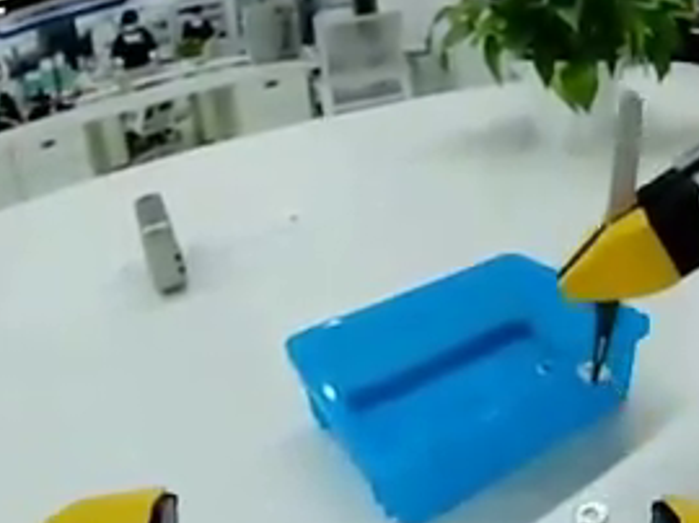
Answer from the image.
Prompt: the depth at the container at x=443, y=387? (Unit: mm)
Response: 318 mm

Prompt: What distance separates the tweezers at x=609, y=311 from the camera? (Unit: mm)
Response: 199 mm

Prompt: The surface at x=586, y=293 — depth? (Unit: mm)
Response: 189 mm

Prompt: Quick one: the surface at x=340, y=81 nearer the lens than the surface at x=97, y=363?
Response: no

